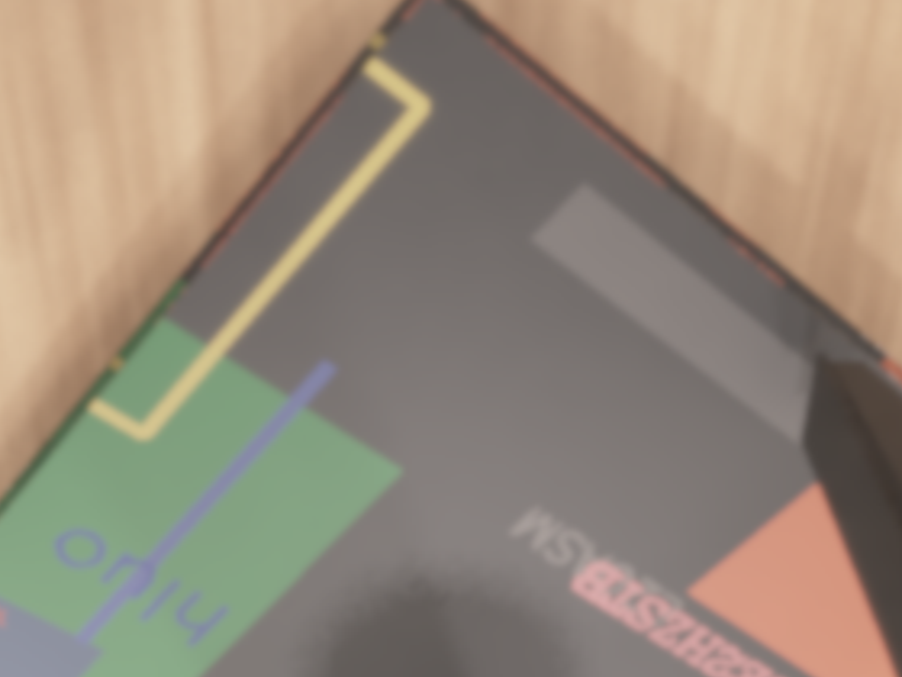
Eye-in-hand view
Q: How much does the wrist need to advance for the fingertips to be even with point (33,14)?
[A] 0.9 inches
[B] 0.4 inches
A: [B] 0.4 inches
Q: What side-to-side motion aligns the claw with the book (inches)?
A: right 0.1 inches
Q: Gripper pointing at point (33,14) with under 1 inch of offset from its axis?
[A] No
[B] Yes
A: [A] No
